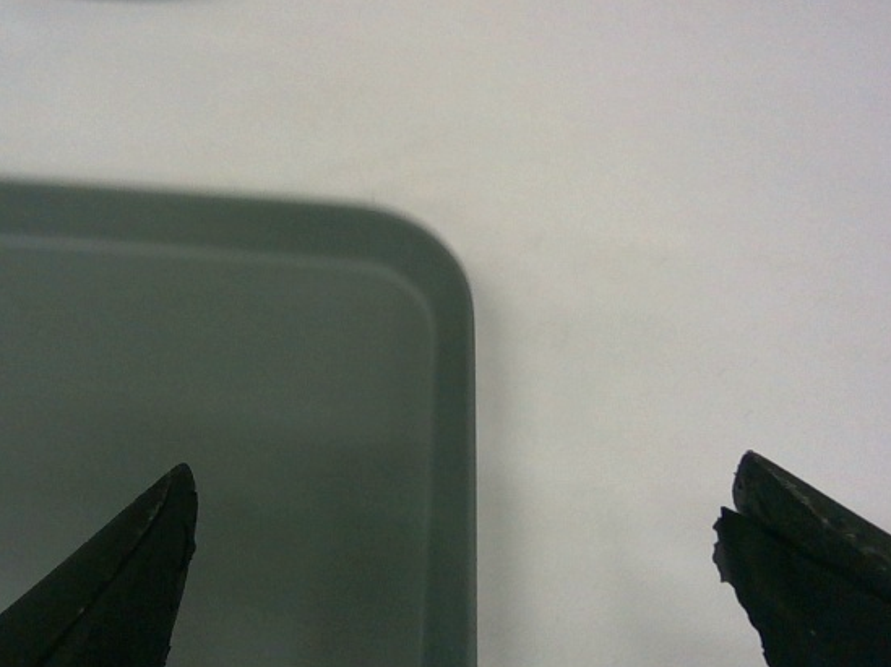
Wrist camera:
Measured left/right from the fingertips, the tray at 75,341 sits 10 centimetres left.
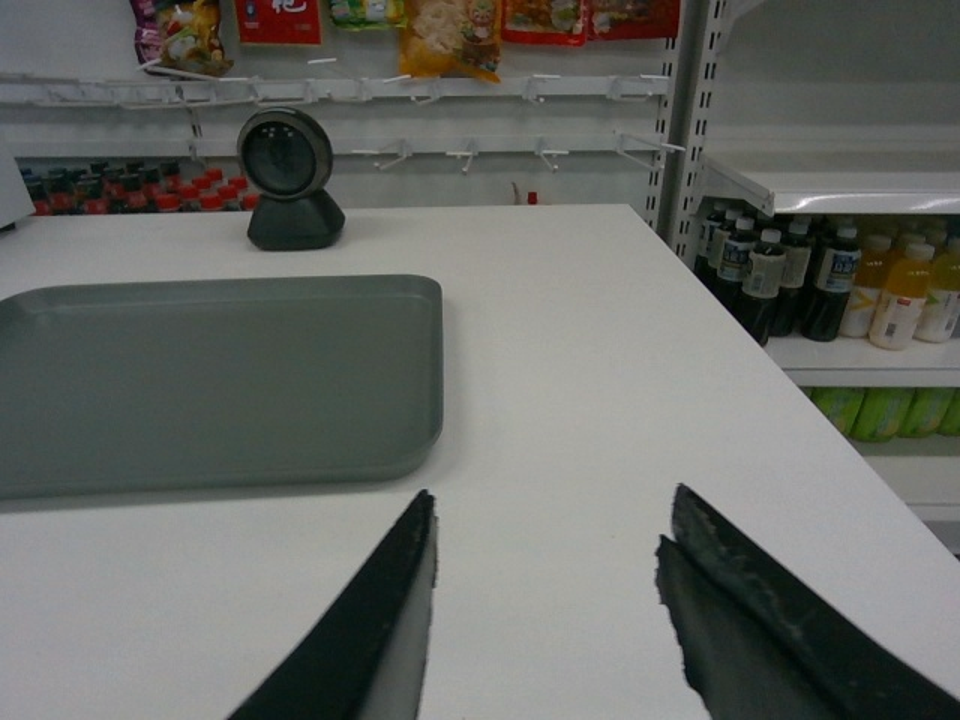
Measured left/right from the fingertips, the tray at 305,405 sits 13 centimetres left.
